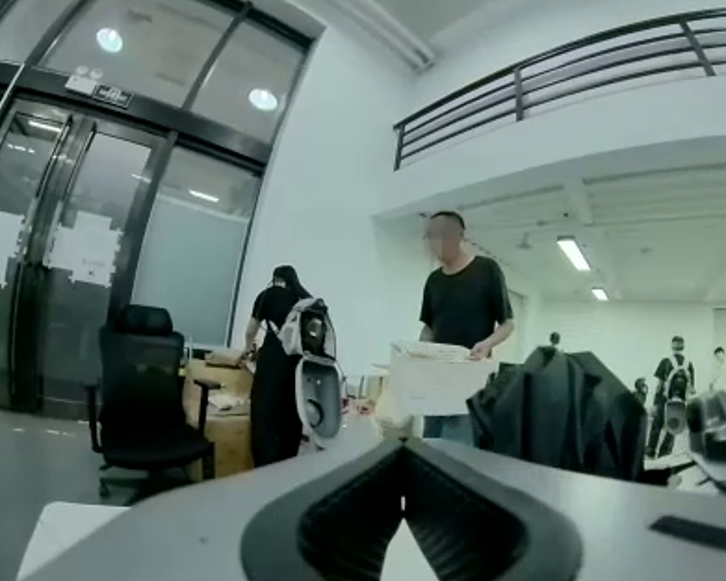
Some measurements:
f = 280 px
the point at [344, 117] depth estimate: 2.858 meters
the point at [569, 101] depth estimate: 1.611 meters
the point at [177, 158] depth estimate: 2.231 meters
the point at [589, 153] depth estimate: 1.338 meters
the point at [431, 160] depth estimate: 2.452 meters
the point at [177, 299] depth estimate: 2.280 meters
